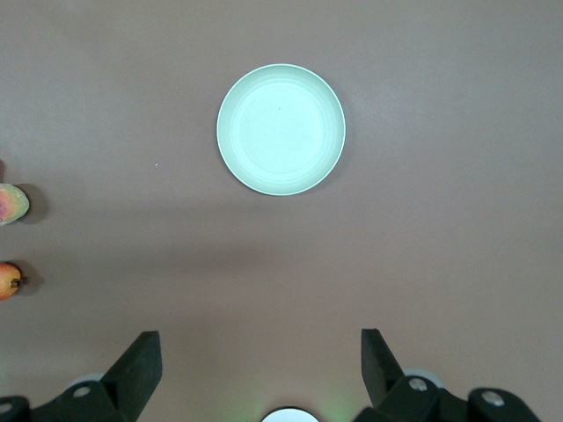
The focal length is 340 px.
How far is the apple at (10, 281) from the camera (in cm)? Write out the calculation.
Actual span ≈ 6.1 cm
Edge pixels: (10, 264), (10, 295)
Apparent span = 295 − 264 = 31 px
Distance from the camera = focal length × actual span / apparent span = 340 × 6.1 / 31 = 66.9 cm
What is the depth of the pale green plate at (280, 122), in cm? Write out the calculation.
Actual span ≈ 22.5 cm
Edge pixels: (281, 64), (281, 194)
Apparent span = 194 − 64 = 130 px
Distance from the camera = focal length × actual span / apparent span = 340 × 22.5 / 130 = 58.8 cm
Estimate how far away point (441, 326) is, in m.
0.668
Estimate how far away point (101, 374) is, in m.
0.717
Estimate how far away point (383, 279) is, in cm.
65.6
